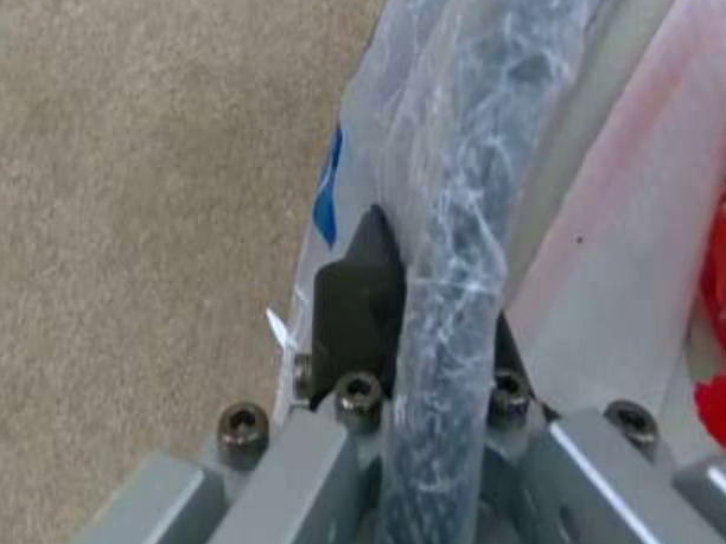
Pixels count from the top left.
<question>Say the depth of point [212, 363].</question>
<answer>Point [212, 363] appears at a camera distance of 342mm.</answer>
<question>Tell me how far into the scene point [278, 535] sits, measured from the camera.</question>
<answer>Point [278, 535] appears at a camera distance of 71mm.</answer>
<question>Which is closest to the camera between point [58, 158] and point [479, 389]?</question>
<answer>Comparing how far point [58, 158] and point [479, 389] are from the camera, the nearer is point [479, 389].</answer>
